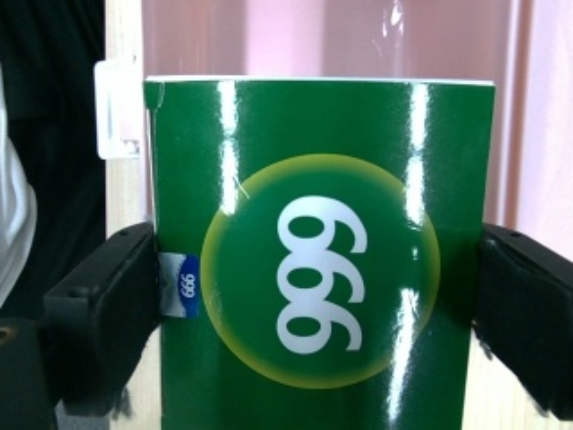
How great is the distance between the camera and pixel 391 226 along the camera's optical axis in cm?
8.3

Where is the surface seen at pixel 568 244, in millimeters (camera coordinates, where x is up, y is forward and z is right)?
(-17, 222, 159)

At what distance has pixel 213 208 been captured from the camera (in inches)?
3.27

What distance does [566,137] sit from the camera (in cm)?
21.7

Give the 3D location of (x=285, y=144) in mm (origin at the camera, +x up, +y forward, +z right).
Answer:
(15, 80, 0)

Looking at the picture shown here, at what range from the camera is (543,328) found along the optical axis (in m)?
0.070

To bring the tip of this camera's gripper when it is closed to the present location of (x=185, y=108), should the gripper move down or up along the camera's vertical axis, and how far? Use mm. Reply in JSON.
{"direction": "up", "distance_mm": 28}

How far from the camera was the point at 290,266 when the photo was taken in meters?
0.084

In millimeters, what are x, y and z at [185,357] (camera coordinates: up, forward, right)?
(-33, 89, -23)

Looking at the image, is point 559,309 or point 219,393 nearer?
point 559,309

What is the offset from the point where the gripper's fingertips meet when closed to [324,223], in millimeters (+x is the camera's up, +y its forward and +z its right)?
(5, -30, 2)

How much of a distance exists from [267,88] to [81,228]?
0.340 meters

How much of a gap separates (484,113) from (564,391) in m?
0.053

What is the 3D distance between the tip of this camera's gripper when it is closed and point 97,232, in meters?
0.313

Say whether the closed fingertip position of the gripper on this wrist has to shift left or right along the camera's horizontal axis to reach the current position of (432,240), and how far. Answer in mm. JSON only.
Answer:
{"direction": "right", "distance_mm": 25}

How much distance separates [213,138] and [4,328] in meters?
0.050

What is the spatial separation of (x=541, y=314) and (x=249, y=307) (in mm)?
56

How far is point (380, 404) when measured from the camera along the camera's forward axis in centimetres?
9.0

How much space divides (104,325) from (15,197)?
0.320 meters

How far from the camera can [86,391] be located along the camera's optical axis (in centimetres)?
6.6

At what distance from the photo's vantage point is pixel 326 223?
0.083 m

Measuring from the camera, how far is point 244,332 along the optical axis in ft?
0.287

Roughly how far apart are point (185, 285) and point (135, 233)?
1.6 centimetres
